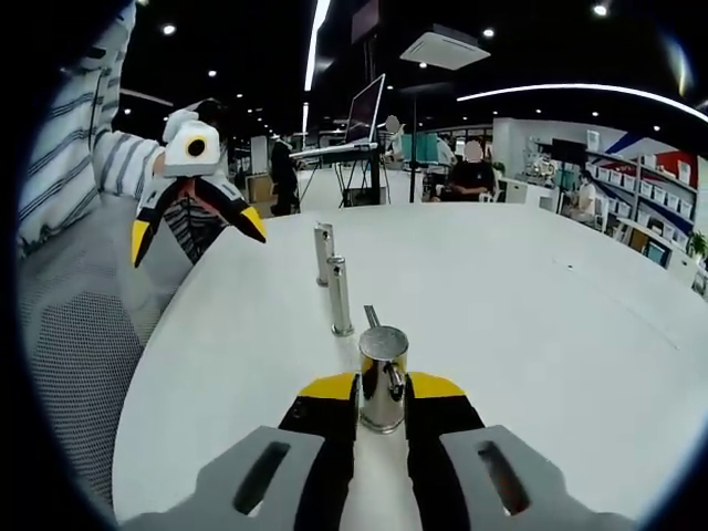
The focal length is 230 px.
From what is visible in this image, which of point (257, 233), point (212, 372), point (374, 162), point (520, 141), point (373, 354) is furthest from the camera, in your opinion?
point (520, 141)

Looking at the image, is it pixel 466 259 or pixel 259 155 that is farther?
pixel 259 155

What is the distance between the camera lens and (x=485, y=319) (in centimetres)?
19.7

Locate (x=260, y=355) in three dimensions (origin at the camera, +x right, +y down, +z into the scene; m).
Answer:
(-0.085, 0.067, 0.161)

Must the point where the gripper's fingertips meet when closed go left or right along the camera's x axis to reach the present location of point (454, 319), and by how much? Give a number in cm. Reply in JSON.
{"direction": "right", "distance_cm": 7.4}

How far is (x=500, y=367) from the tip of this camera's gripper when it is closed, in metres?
0.10

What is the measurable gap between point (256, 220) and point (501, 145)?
6.36 metres

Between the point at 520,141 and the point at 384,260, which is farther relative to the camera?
the point at 520,141

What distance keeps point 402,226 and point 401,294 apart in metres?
0.26

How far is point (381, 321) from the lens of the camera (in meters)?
0.20

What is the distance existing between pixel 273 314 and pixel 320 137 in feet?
18.17

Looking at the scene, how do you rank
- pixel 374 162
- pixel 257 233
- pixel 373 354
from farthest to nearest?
pixel 374 162, pixel 257 233, pixel 373 354

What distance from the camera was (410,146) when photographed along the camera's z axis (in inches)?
71.86

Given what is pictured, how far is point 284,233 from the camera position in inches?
17.17

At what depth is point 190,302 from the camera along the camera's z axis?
0.724 ft

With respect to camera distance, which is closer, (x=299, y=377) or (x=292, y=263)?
(x=299, y=377)

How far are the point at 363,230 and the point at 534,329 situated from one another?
0.34 m

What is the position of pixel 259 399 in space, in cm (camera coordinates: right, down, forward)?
(-7.2, 8.5, 12.5)

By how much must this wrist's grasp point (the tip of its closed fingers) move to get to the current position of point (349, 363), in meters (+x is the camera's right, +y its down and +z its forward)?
(-0.018, 0.005, 0.034)

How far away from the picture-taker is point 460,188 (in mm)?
2248

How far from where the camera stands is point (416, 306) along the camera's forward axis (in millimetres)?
220

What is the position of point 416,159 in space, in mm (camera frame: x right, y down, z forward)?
(395, -919, 1763)

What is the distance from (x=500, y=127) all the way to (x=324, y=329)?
21.824ft

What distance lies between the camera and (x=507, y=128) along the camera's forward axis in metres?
4.39

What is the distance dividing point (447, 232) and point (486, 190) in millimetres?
2220

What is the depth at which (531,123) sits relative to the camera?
3.83 meters

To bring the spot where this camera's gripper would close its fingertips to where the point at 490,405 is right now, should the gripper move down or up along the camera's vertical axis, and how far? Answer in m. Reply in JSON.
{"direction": "down", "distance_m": 0.025}
